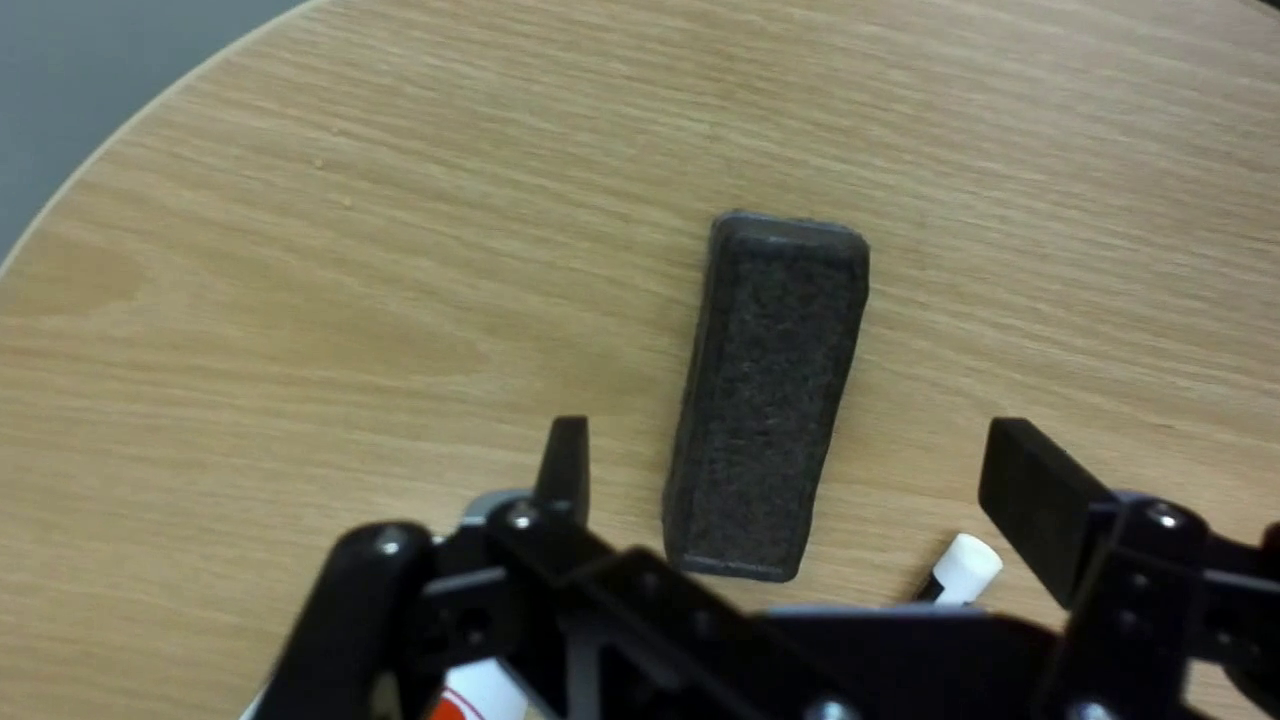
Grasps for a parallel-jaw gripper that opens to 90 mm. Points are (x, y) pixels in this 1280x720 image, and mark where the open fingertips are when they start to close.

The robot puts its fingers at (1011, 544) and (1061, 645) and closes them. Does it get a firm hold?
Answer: No

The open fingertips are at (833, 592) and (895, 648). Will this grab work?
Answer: No

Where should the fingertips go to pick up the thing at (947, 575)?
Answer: [[922, 512], [994, 598]]

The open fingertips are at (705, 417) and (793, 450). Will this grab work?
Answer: No

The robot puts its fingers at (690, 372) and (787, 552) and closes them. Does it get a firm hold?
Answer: No

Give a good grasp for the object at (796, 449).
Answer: [[658, 382], [856, 410]]

